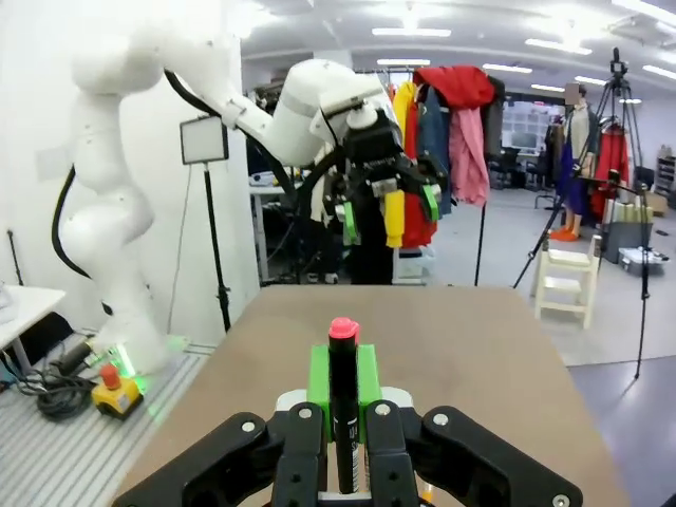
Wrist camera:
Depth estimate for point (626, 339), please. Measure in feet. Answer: Around 6.7 feet.
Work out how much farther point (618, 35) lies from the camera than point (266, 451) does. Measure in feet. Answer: Around 10.4 feet.
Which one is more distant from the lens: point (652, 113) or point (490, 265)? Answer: Point (652, 113).
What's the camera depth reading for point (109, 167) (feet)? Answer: Around 2.1 feet.
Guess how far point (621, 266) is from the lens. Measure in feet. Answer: Around 10.4 feet.
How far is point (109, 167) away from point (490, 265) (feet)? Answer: Around 10.4 feet.
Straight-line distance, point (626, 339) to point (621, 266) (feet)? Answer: Around 5.1 feet.
